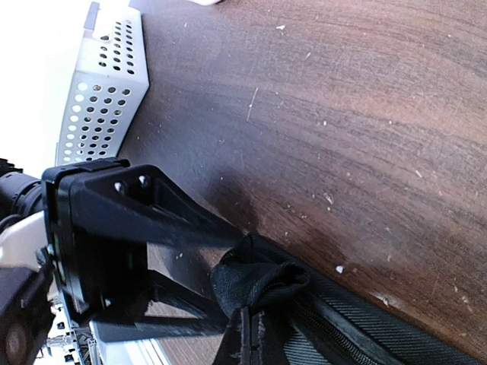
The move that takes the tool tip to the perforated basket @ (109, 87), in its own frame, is 5.4 inches to the left, 3.3 inches up and 6.7 inches forward.
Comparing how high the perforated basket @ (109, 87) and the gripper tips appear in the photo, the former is higher.
